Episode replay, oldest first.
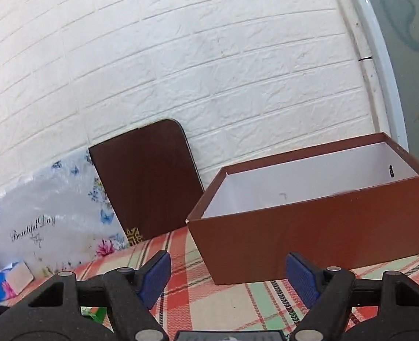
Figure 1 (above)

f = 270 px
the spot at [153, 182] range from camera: 578 mm
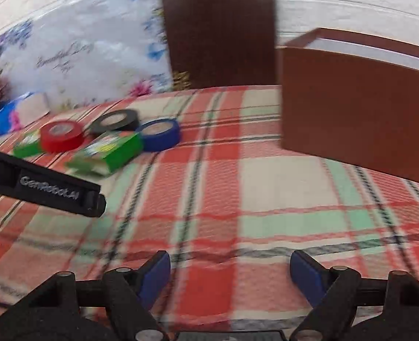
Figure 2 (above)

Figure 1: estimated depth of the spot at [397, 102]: 573 mm
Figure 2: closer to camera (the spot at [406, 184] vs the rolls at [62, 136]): The spot at [406, 184]
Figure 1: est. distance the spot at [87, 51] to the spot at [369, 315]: 686 mm
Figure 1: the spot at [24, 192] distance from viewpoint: 557 mm
